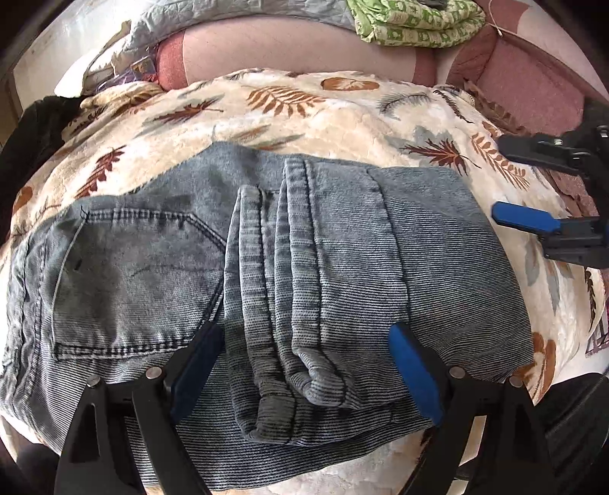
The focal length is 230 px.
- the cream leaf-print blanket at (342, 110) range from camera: 9 inches.
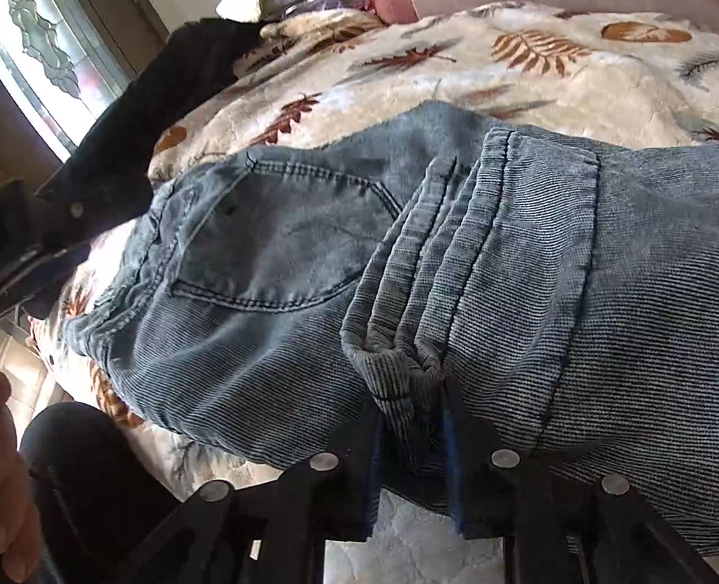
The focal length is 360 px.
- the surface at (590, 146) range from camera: 6 inches.
